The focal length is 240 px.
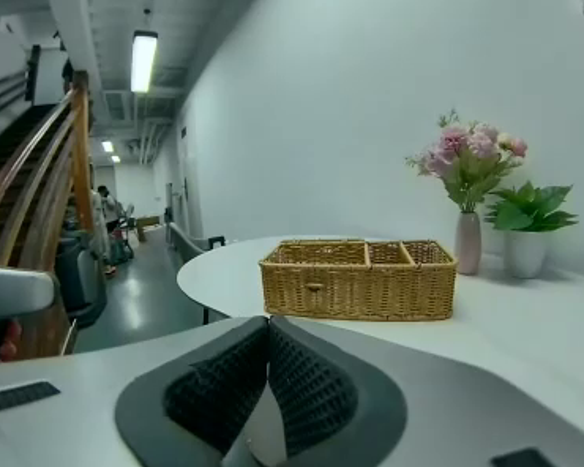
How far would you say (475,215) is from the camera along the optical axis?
447 millimetres

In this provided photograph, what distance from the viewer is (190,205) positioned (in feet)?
10.771

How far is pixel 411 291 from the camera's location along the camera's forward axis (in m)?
0.350

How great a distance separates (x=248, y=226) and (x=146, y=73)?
2123 mm

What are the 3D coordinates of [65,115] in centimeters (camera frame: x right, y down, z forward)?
(-215.3, -106.4, 152.7)

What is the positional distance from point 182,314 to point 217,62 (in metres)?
2.272

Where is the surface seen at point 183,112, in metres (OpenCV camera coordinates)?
(-1.536, -1.708, 2.929)

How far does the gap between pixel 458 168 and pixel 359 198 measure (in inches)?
19.05

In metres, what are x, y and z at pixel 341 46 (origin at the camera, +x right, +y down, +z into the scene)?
(0.210, -0.712, 0.756)

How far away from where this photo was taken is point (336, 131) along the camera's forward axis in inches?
35.06

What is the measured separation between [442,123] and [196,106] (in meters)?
2.680

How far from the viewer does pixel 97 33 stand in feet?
4.784

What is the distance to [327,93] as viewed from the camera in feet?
2.884

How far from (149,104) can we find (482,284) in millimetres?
4424

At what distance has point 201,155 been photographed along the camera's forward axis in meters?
2.460

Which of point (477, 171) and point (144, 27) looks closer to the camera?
point (477, 171)

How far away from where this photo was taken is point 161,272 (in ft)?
9.546

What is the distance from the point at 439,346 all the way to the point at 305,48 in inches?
46.50

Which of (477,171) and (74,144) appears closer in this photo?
(477,171)

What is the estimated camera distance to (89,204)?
205.7 cm

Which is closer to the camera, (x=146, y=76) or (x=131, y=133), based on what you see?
(x=146, y=76)

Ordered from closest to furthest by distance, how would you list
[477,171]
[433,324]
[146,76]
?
[433,324]
[477,171]
[146,76]

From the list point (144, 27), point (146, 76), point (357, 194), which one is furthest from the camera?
point (146, 76)
